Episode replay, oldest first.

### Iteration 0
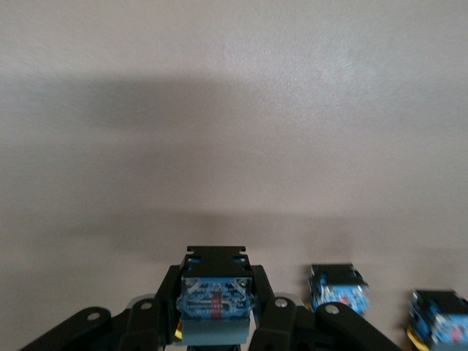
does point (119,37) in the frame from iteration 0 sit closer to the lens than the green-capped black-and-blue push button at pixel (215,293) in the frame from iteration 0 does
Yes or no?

No


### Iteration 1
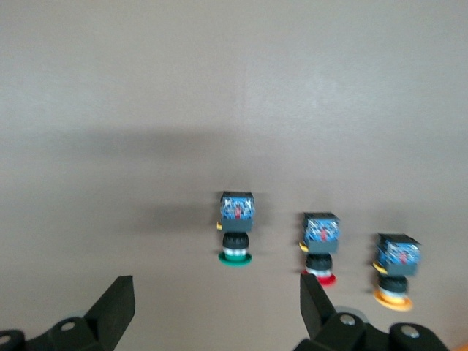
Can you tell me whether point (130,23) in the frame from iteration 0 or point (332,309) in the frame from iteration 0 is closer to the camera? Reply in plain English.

Point (332,309) in the frame from iteration 0 is in front.

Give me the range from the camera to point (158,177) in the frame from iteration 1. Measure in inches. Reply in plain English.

Approximately 12.7 inches.

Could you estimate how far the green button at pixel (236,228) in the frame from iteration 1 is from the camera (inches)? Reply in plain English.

I'd estimate 12.0 inches.

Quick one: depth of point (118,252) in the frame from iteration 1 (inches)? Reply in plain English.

The camera is 13.5 inches from point (118,252) in the frame from iteration 1.

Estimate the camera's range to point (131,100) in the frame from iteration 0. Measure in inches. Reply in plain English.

Somewhere near 7.1 inches.

